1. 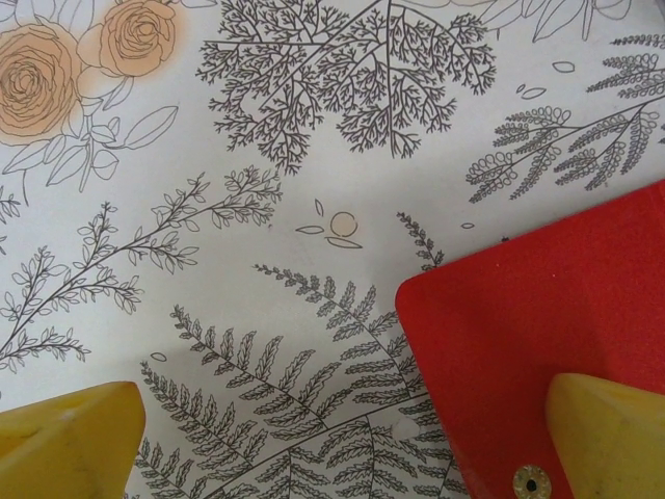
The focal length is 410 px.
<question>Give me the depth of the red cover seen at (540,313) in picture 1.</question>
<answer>approx. 9.9 cm</answer>
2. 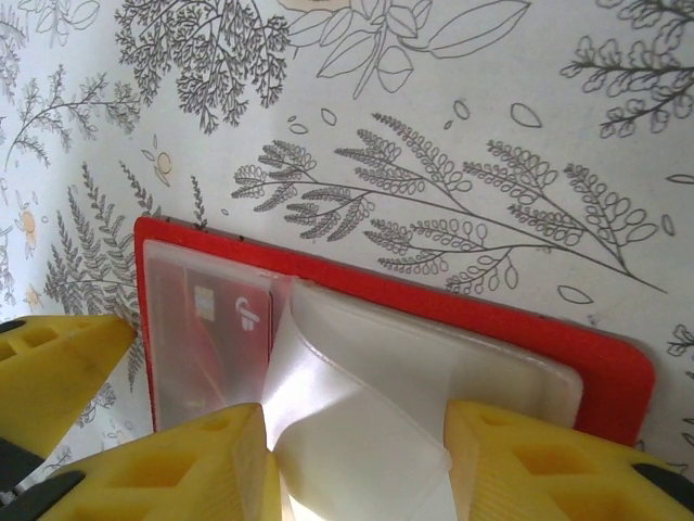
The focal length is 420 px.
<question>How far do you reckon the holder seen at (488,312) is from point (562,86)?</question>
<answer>approx. 4.7 cm</answer>
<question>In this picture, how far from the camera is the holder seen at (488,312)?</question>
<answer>approx. 9.3 cm</answer>
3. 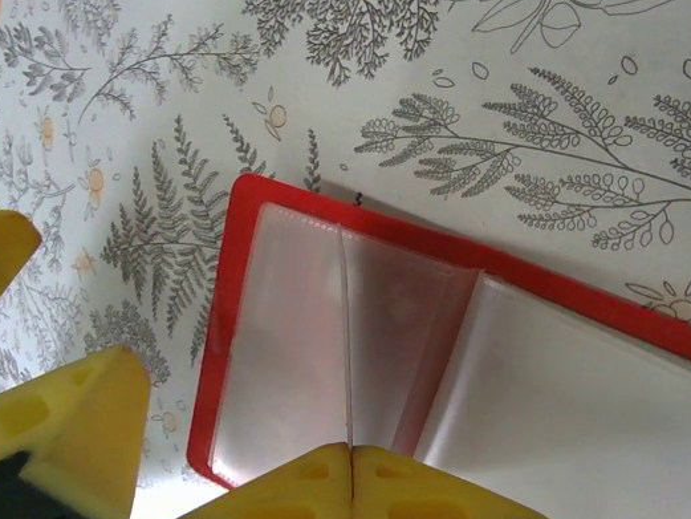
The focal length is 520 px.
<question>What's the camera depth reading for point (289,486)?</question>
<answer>approx. 7.4 cm</answer>
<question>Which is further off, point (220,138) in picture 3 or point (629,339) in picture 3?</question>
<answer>point (220,138) in picture 3</answer>
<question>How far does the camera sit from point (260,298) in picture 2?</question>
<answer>approx. 12.4 cm</answer>
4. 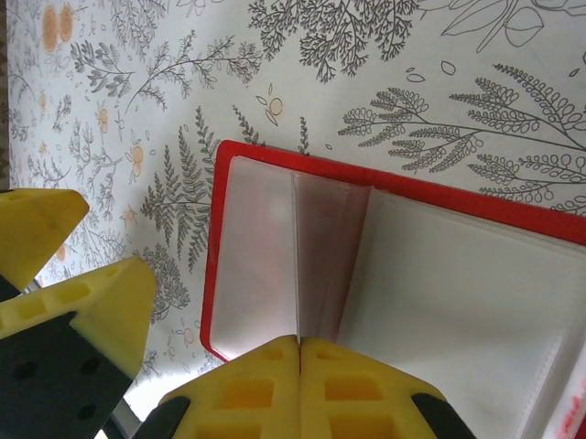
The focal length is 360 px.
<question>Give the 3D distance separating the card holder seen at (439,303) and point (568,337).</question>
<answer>approx. 3.3 cm</answer>
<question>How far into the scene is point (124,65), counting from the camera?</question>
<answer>approx. 23.8 cm</answer>
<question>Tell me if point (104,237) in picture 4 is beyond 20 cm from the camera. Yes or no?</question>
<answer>yes</answer>
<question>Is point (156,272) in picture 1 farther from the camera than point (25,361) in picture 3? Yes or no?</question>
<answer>no</answer>
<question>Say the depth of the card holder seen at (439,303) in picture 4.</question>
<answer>approx. 11.2 cm</answer>
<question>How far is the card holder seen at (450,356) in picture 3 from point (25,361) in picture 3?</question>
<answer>approx. 30.1 cm</answer>
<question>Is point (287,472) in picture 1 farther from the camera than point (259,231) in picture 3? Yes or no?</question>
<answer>no</answer>
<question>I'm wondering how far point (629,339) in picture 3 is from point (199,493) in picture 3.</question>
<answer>approx. 19.1 cm</answer>
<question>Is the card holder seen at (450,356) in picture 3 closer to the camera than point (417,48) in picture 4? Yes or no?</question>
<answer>no</answer>
